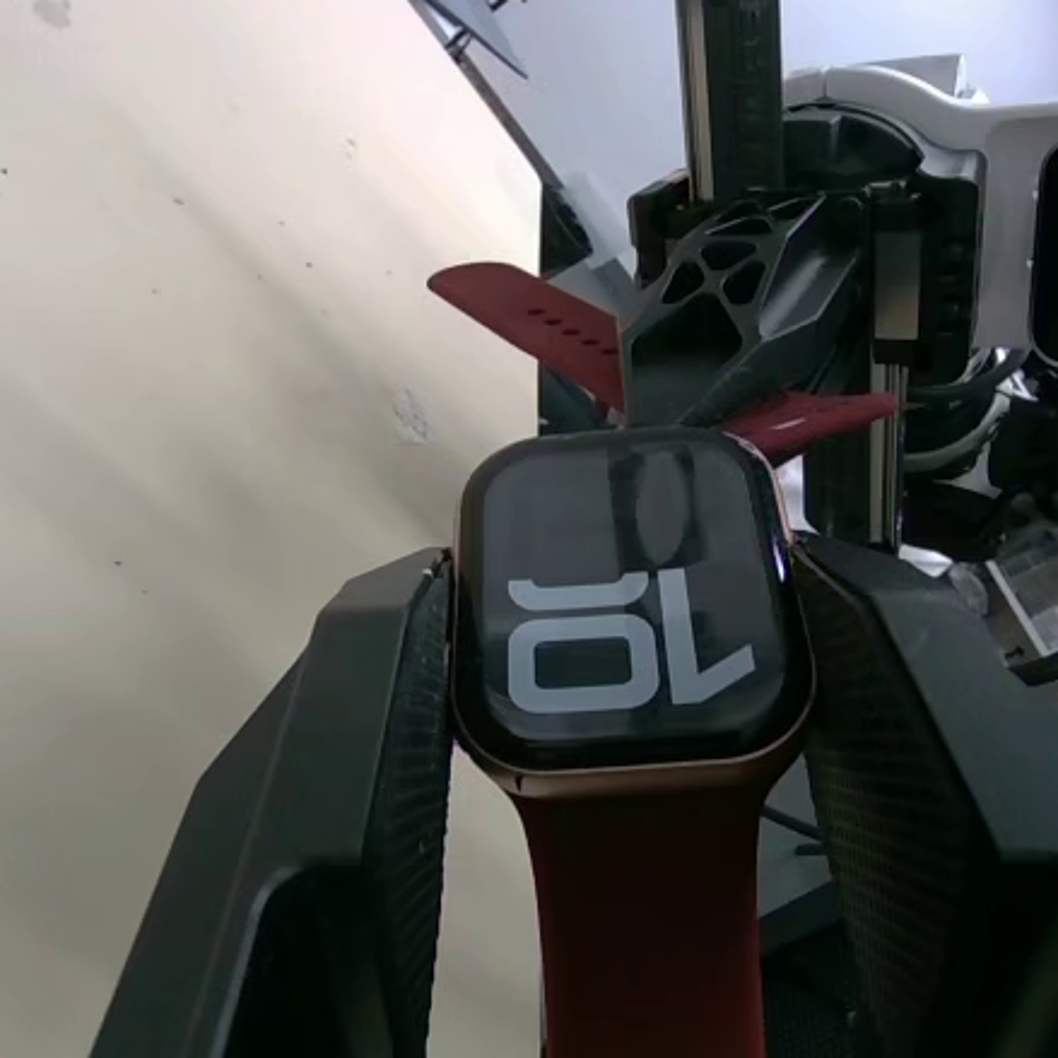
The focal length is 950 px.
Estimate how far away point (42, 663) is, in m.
0.154
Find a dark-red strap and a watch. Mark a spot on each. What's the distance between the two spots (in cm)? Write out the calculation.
Dark-red strap: pixel (647, 878), depth ≈ 8.9 cm
Watch: pixel (630, 647), depth ≈ 8.7 cm
Offset in the image plane ≈ 2.2 cm
Depth offset = 8.9 − 8.7 = 0.2 cm
Distance = √(offset in the image plane² + depth offset²) = √(2.2² + 0.2²) = 2.2 cm
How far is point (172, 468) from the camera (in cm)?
20.3
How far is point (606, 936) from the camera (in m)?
0.090
